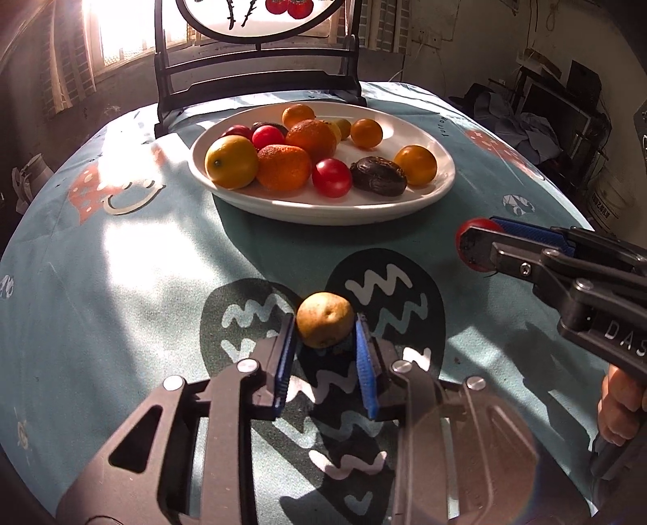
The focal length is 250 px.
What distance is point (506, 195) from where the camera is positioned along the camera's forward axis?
0.748ft

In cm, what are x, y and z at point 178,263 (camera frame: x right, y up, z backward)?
(-10.0, -0.5, -15.1)

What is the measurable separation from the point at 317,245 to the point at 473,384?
0.425 ft

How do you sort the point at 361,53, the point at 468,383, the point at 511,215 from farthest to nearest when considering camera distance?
1. the point at 361,53
2. the point at 511,215
3. the point at 468,383

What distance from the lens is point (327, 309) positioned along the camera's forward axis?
112 millimetres

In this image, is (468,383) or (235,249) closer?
(468,383)

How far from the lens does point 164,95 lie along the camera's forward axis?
0.950 feet

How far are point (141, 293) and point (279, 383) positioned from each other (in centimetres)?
12.2

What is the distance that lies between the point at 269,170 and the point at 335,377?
0.471ft

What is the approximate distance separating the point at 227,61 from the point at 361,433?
0.498m

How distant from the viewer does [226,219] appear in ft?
0.587

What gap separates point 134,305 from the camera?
0.127m

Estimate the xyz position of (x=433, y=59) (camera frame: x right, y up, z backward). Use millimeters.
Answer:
(548, 980, -858)

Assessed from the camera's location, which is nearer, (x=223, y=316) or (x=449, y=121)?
(x=223, y=316)

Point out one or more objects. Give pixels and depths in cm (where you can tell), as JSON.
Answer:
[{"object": "small yellow-brown fruit", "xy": [325, 325], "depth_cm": 10.9}, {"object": "red tomato", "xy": [462, 237], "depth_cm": 11.4}, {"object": "white plate", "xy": [404, 206], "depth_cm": 14.6}, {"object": "round painted screen", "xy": [263, 17]}]

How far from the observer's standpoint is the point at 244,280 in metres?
0.147

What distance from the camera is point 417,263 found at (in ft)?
0.545

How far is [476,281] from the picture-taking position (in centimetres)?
15.8
